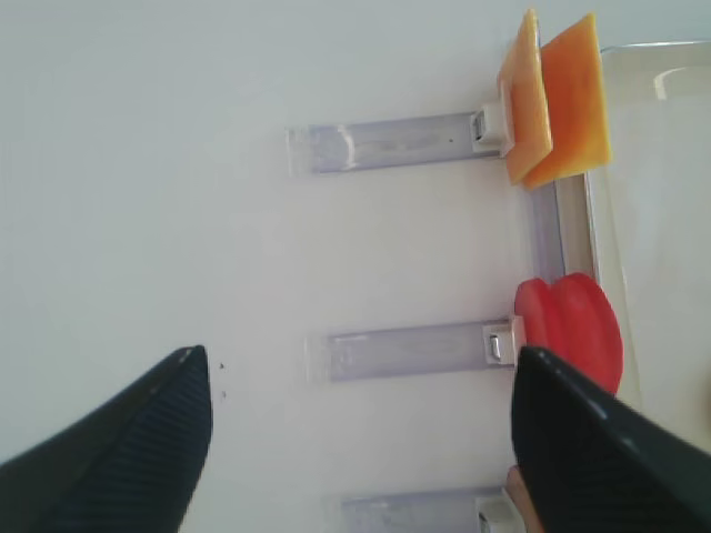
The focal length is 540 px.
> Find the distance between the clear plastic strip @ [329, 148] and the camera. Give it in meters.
0.399 m.
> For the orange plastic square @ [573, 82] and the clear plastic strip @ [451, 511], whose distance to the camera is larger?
The clear plastic strip.
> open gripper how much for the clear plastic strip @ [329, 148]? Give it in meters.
0.033 m.
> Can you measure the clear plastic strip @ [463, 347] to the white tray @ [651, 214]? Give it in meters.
0.161 m.
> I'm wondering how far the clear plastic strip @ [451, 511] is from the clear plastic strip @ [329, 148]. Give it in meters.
0.269 m.
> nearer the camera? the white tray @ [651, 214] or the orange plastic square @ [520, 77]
The orange plastic square.
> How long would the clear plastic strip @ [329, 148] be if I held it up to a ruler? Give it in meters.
0.134 m.
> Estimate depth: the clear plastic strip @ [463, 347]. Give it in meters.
0.384 m.
